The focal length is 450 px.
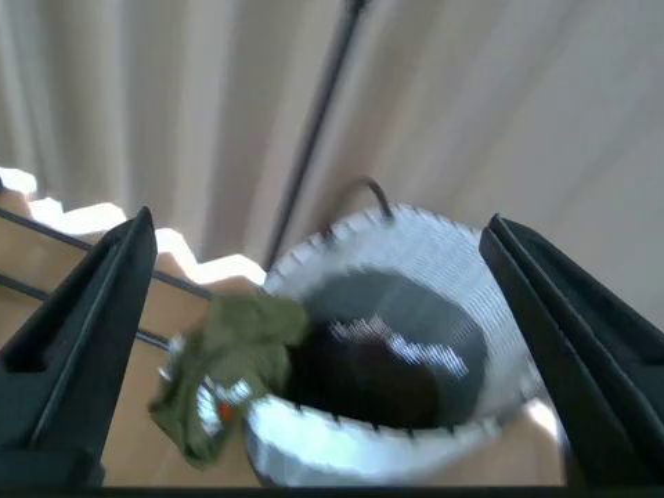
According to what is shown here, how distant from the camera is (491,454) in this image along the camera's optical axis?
3.427 ft

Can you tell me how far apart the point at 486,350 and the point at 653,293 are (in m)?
0.338

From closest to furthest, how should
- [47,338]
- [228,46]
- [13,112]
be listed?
[47,338] < [228,46] < [13,112]

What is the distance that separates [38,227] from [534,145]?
3.514 ft

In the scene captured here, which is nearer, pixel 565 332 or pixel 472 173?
pixel 565 332

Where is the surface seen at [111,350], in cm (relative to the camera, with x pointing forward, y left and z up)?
(12.9, 6.6, -3.1)

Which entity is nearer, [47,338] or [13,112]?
[47,338]

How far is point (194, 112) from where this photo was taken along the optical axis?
82.9cm

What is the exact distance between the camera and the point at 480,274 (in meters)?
0.821

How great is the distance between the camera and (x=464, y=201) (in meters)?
0.817

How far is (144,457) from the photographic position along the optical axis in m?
0.785

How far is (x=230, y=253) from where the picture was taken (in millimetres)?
1099

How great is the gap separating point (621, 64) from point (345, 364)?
71.1 cm

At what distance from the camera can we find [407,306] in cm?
90.7

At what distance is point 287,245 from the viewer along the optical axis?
3.348 feet

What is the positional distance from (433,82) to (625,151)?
0.302 m

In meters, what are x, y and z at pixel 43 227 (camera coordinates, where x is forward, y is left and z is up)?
(1.020, 0.699, 0.052)

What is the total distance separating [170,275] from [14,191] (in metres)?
0.474

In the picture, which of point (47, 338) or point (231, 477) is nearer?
point (47, 338)

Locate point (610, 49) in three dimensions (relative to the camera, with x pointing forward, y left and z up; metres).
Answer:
(0.616, -0.366, 0.263)

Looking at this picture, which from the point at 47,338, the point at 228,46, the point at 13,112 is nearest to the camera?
the point at 47,338

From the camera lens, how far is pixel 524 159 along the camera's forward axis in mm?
743

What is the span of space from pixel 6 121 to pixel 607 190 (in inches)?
48.90
